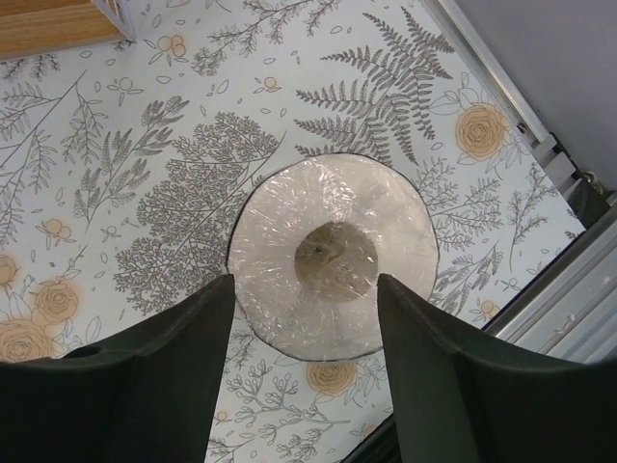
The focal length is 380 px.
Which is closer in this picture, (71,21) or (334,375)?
(71,21)

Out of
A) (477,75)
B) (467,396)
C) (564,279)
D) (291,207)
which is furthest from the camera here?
(564,279)

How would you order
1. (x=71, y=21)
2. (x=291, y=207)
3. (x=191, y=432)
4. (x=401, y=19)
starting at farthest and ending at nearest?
(x=401, y=19)
(x=71, y=21)
(x=291, y=207)
(x=191, y=432)

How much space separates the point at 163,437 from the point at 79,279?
0.219 m

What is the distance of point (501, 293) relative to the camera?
0.305 m

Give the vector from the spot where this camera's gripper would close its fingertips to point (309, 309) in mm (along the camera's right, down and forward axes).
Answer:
(2, 14, 24)

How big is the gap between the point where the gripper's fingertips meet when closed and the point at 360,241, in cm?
3.8

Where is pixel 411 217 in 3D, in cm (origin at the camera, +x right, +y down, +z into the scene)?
(4.7, -0.8, 17.5)

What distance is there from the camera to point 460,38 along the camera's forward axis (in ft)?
0.931

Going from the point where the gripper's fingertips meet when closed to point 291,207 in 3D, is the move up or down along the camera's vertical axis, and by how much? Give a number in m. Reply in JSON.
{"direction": "up", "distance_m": 0.031}

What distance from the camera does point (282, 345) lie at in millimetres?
175

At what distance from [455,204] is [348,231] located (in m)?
0.153

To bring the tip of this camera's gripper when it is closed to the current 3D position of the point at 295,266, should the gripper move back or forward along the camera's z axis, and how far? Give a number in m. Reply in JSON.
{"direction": "forward", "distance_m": 0.021}

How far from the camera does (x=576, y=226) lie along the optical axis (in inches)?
12.06

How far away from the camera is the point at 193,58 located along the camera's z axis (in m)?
0.249

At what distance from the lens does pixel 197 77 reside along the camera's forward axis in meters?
0.251

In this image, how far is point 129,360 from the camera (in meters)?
0.068

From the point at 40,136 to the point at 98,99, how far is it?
0.044m

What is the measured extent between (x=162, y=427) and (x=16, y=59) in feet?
0.870

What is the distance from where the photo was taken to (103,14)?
0.227 metres

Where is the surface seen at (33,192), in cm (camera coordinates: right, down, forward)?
(-18.1, -2.8, 24.6)

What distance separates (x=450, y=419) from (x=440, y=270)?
234 mm

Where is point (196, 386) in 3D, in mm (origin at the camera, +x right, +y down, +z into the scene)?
(-30, 40, 100)

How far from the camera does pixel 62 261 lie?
0.254 metres

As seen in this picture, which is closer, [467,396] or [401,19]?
[467,396]

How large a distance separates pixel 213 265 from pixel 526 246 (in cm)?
24.6

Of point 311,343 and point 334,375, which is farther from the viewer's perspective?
point 334,375
